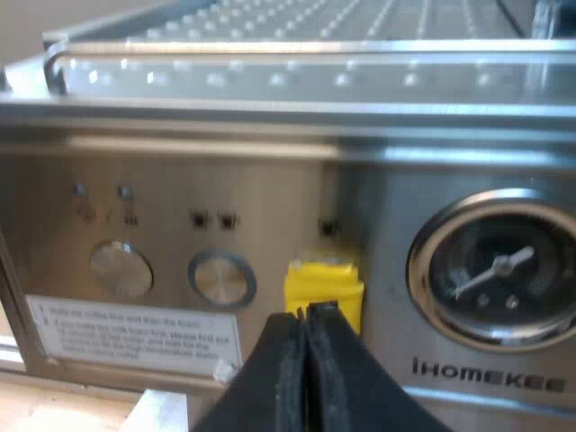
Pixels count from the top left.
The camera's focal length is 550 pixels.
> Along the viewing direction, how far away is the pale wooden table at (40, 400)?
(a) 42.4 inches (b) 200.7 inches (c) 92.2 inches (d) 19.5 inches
(d) 19.5 inches
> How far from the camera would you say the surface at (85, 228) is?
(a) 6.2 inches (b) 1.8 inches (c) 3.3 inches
(a) 6.2 inches
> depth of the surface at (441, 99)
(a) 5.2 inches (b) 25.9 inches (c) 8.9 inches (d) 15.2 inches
(a) 5.2 inches
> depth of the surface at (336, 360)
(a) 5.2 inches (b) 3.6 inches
(b) 3.6 inches
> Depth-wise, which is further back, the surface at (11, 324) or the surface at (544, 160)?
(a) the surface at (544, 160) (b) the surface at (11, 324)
(b) the surface at (11, 324)
